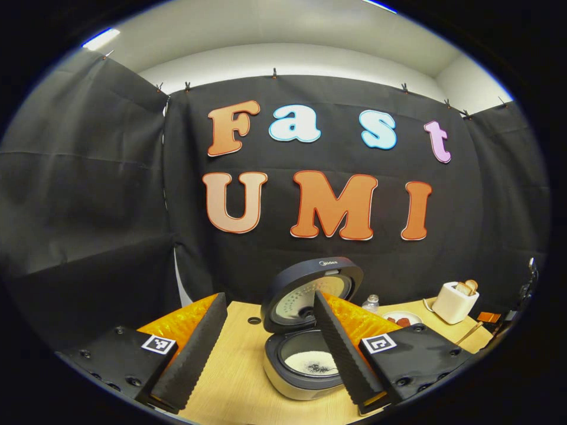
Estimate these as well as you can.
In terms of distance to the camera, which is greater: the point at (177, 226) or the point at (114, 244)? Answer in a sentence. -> The farther one is the point at (177, 226).
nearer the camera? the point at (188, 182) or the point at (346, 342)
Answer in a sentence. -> The point at (346, 342) is nearer.
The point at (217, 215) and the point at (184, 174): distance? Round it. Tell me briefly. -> Just about 31 cm.
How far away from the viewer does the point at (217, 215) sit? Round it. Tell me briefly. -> Close to 86 cm.
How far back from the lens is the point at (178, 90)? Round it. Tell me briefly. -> 80 cm from the camera.
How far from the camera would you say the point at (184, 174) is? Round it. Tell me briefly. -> Approximately 87 cm.
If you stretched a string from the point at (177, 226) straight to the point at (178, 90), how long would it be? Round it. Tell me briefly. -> ~98 cm
